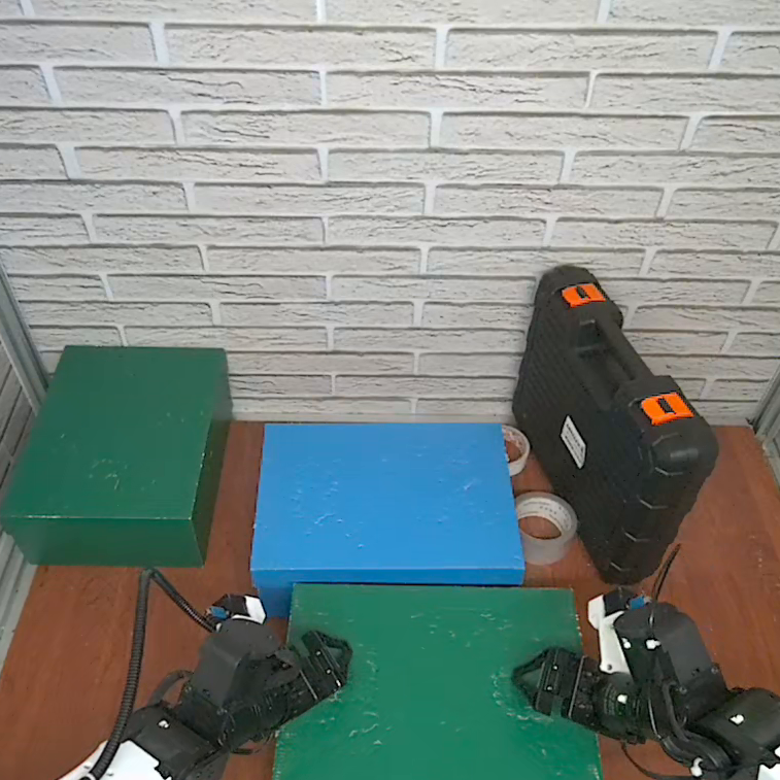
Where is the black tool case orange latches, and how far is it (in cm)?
(577, 370), 98.4 cm
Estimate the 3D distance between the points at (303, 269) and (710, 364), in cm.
66.4
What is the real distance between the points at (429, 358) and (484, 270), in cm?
17.1
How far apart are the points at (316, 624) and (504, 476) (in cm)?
33.8
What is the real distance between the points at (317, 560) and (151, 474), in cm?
26.9
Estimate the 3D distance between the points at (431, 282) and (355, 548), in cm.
41.9
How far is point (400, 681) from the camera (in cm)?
82.1
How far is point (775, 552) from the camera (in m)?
1.08
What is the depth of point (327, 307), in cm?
112.5
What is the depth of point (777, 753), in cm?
55.9
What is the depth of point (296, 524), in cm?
95.7
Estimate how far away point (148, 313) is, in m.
1.12
